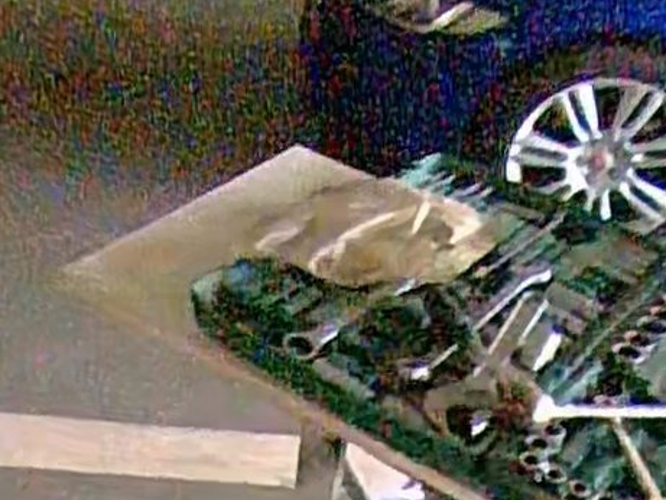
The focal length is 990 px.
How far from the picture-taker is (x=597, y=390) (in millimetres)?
837

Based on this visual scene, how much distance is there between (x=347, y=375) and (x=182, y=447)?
1.101 meters

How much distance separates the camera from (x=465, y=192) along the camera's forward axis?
112.3 centimetres

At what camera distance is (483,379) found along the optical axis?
0.835 meters

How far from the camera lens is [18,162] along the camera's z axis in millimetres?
853

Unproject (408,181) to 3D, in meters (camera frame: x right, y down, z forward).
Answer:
(0.083, -0.076, 1.094)

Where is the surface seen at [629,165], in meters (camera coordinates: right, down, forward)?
(0.651, -0.185, 2.174)

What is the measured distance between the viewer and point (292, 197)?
1.099 m

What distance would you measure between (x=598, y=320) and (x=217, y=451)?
3.540 feet

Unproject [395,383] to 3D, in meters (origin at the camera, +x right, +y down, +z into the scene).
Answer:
(0.054, 0.116, 0.853)

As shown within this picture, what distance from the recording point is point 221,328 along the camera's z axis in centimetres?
92.1

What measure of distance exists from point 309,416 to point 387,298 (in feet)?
0.429

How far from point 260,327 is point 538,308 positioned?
264 mm

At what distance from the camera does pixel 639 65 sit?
1.870 metres

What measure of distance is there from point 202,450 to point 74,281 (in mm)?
965

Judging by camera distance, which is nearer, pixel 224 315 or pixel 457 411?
pixel 457 411

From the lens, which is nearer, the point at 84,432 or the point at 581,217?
the point at 581,217

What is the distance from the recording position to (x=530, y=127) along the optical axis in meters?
2.146

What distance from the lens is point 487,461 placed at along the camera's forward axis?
762 millimetres

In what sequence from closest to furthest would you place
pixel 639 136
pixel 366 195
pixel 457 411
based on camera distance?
pixel 457 411 < pixel 366 195 < pixel 639 136

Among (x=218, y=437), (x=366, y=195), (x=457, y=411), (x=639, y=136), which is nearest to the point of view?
(x=457, y=411)

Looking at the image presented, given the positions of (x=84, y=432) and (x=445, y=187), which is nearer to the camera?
(x=445, y=187)

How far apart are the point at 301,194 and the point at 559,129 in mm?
1176
